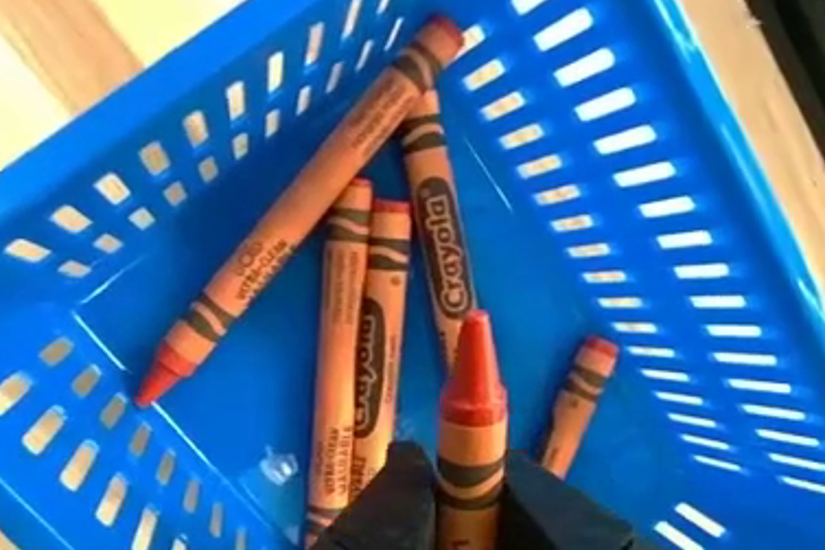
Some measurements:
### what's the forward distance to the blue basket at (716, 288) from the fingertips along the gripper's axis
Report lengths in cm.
3.0 cm

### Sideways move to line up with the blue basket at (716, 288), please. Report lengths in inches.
right by 1.8 in

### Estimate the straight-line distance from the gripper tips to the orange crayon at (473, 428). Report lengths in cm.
2.6 cm

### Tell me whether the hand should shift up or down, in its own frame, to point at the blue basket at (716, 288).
up

